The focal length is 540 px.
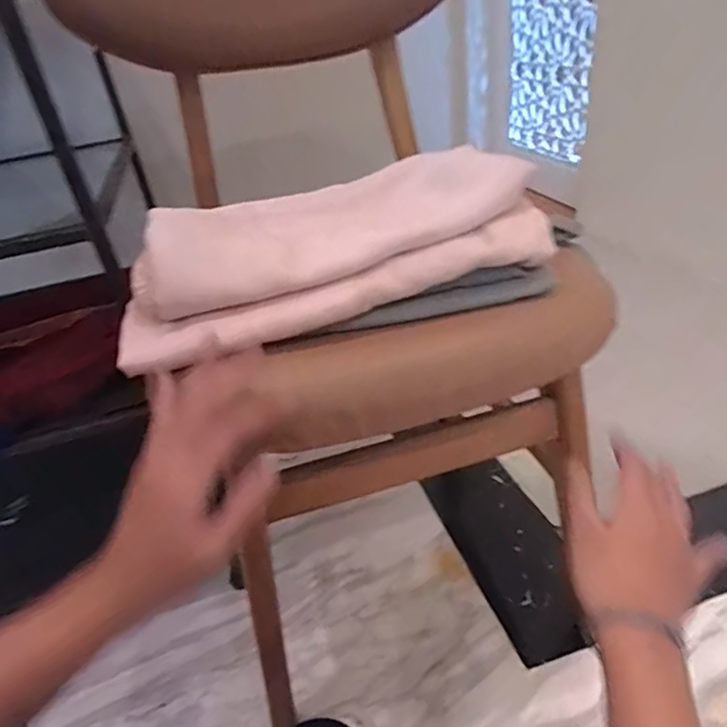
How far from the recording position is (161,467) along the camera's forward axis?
0.344 meters

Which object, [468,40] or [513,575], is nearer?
[513,575]

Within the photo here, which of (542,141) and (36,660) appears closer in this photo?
(36,660)

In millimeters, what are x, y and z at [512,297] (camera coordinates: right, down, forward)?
(119, -53, 435)

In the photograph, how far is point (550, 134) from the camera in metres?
2.089

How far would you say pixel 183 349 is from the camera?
16.16 inches

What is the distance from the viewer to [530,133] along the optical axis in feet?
7.150

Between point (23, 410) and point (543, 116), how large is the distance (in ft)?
6.818

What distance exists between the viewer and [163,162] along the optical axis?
0.755 m

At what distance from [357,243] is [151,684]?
2.100 ft

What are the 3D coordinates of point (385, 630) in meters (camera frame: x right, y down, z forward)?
(0.030, 0.358, 0.729)

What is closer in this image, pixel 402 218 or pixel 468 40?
pixel 402 218

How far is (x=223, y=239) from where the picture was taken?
463mm

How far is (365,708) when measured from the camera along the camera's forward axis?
650 mm

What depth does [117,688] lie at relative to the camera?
2.313ft

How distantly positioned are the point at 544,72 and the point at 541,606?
1944 millimetres

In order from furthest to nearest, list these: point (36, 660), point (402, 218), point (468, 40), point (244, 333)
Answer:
point (468, 40) → point (402, 218) → point (244, 333) → point (36, 660)

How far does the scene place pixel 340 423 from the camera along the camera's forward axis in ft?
1.283

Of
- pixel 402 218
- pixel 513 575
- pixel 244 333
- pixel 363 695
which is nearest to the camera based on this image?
pixel 244 333

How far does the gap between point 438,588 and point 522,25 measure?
2.043 m

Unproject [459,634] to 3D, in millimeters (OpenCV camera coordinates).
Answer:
(125, 354, 710)

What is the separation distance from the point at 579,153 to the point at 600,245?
0.750 metres

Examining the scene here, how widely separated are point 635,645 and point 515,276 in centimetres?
26.8
